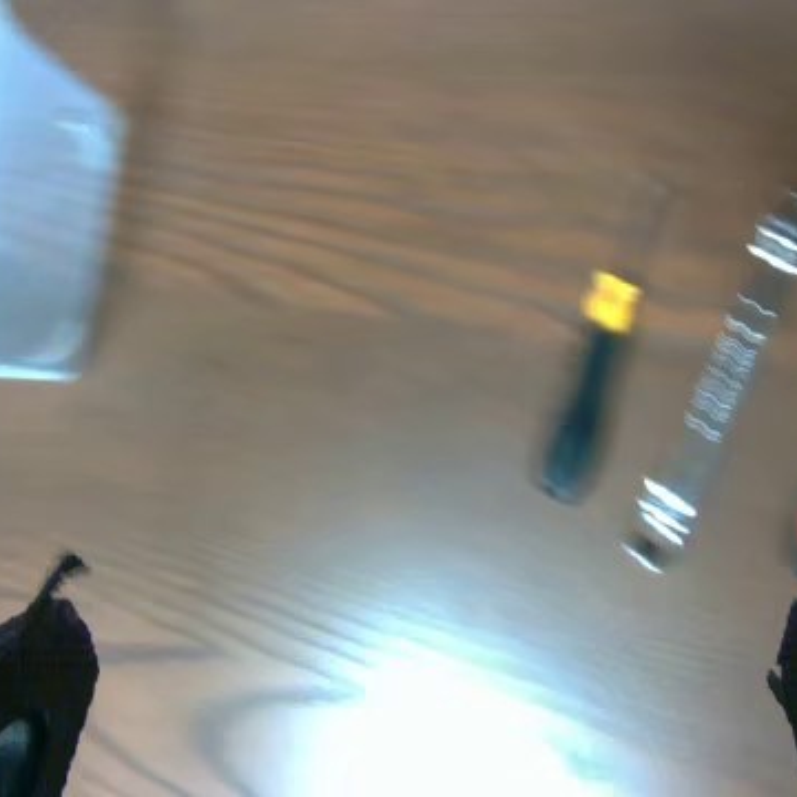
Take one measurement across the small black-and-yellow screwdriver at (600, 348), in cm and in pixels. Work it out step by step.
Physical span: about 14.9 cm
Opposite edges: (558, 500), (647, 180)
Span in the image = sqrt((647 - 558)^2 + (500 - 180)^2) = 332 px
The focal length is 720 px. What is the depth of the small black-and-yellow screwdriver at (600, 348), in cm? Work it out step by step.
Distance from the camera = focal length * physical span / span in the image = 720 * 14.9 / 332 = 32.3 cm
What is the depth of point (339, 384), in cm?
35.8
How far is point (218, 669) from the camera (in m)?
0.36
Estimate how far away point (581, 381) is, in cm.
32.2
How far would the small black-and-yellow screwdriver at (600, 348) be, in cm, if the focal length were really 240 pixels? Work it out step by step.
Distance from the camera = focal length * physical span / span in the image = 240 * 14.9 / 332 = 10.8 cm
